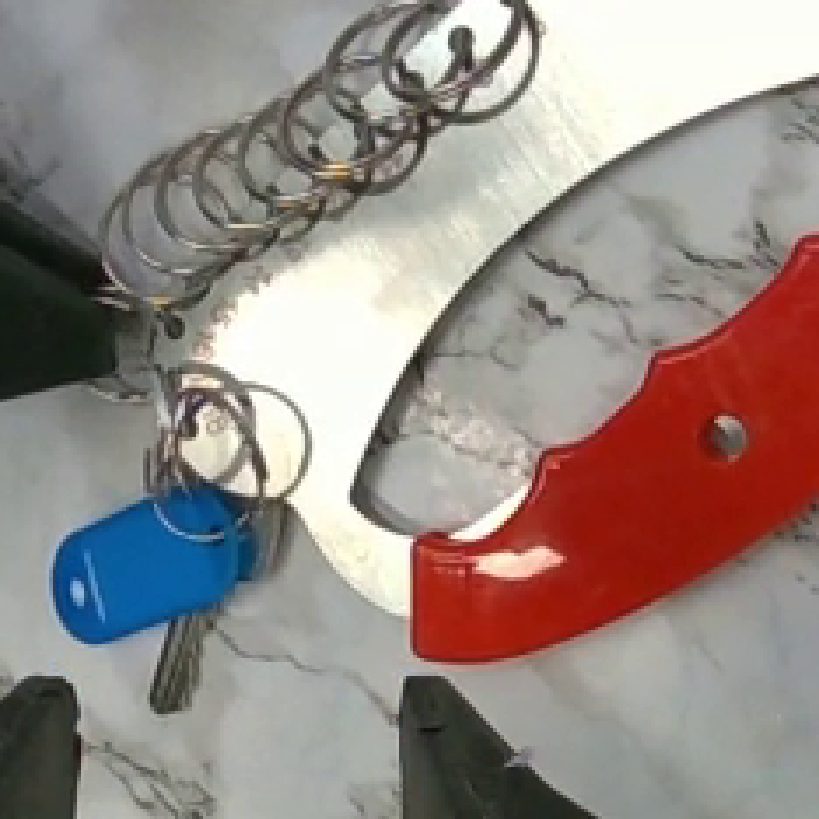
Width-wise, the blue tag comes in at 2 centimeters.
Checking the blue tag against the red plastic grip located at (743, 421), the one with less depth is the red plastic grip.
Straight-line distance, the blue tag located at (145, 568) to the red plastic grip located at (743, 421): 11 centimeters.
